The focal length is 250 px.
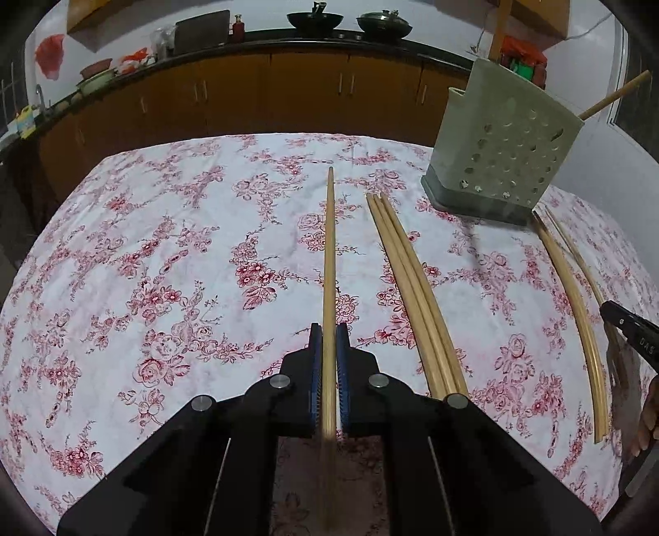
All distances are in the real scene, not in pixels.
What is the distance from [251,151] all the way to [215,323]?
0.21 metres

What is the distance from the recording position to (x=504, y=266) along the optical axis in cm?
17.7

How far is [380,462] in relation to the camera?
0.298 ft

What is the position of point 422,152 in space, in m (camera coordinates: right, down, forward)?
(0.124, -0.152, 0.295)

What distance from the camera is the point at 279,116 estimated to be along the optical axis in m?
1.15

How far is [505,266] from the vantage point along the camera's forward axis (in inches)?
6.94

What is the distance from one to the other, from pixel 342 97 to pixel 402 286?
1279 millimetres

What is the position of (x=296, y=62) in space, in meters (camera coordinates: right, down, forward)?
(-0.155, -0.991, 0.925)

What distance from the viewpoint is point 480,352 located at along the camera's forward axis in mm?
129

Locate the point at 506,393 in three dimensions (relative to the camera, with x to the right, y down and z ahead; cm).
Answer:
(10.6, 7.5, 11.1)

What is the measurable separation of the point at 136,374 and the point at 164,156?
0.896 ft

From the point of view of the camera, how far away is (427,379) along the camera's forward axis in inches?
4.63

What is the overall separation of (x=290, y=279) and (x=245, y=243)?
4.5cm

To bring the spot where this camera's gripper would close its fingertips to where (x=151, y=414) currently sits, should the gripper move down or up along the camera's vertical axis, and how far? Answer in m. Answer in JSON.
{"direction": "down", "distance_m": 0.041}

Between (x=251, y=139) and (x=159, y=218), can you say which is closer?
(x=159, y=218)

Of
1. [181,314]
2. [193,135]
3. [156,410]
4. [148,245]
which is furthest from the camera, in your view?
[193,135]

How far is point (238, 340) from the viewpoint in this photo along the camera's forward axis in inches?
4.92

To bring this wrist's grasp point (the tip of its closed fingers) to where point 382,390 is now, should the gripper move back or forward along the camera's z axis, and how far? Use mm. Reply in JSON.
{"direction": "back", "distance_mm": 58}

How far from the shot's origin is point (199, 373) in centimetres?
11.0

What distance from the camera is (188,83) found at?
92.3cm

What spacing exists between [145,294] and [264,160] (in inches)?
7.06

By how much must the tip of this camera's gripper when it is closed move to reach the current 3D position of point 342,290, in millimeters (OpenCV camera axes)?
(9, -21, 21)

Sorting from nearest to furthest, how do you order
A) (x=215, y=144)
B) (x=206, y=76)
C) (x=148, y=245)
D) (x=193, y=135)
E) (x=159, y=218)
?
1. (x=148, y=245)
2. (x=159, y=218)
3. (x=215, y=144)
4. (x=206, y=76)
5. (x=193, y=135)

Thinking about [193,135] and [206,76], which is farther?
[193,135]

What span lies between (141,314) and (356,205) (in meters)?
0.18

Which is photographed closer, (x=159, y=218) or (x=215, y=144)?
(x=159, y=218)

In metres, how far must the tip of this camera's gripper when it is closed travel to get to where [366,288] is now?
0.04
